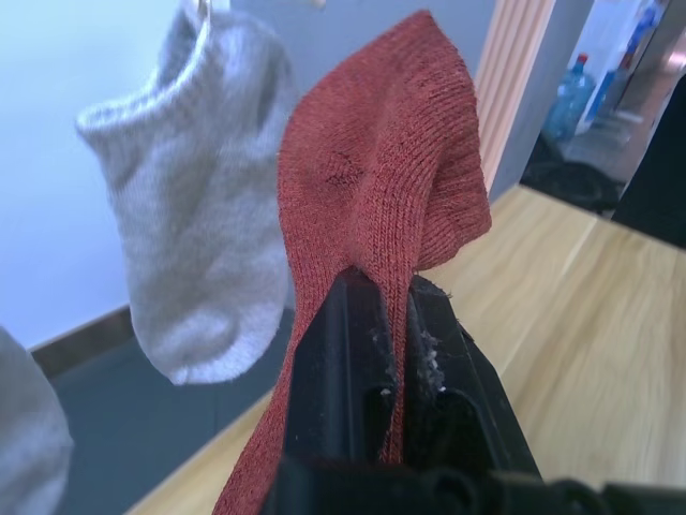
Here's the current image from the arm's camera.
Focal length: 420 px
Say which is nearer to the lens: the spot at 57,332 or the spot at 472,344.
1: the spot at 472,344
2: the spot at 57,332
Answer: 1: the spot at 472,344
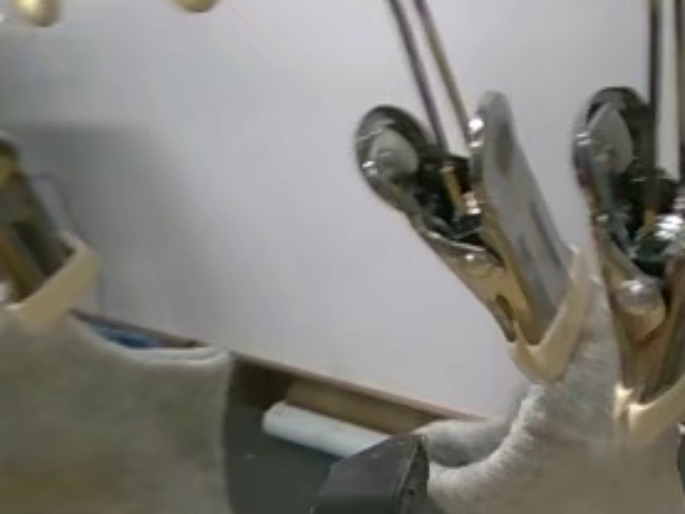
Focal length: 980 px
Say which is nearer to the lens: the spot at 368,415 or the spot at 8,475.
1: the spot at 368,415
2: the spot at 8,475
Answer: 2: the spot at 8,475
